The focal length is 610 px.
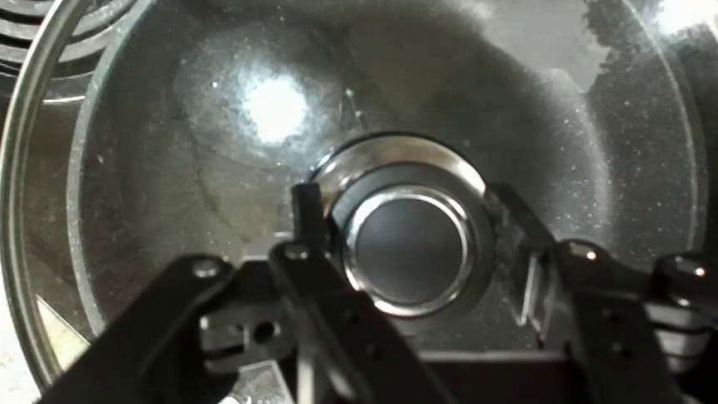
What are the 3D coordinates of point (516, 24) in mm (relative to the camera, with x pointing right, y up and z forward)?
(58, 66, 229)

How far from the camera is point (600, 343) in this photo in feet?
0.318

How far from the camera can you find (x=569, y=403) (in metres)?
0.093

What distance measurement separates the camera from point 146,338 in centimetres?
9.6

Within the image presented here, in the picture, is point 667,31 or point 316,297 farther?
point 667,31

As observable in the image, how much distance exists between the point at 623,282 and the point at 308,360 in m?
0.065

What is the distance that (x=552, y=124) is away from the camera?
9.49 inches

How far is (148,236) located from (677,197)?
19.5 centimetres

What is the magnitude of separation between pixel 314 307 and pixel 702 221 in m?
0.183

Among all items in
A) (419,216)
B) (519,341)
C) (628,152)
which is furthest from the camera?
(628,152)

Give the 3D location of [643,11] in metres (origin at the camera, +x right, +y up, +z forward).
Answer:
(0.097, 0.066, 0.217)

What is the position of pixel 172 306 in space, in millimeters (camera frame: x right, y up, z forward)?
(-33, -18, 105)

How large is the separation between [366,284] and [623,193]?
0.421 ft

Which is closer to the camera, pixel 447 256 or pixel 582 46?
pixel 447 256

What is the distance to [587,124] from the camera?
0.784ft

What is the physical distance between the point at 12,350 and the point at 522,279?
1.117 ft

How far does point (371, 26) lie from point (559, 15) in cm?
6.8

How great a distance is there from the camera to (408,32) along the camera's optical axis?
0.232 m

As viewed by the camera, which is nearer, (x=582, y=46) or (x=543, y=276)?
(x=543, y=276)

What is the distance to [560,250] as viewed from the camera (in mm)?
135

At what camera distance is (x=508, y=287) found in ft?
0.512

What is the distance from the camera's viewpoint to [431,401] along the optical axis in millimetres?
79

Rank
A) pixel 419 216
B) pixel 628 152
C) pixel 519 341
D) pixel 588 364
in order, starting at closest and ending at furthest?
pixel 588 364 < pixel 419 216 < pixel 519 341 < pixel 628 152
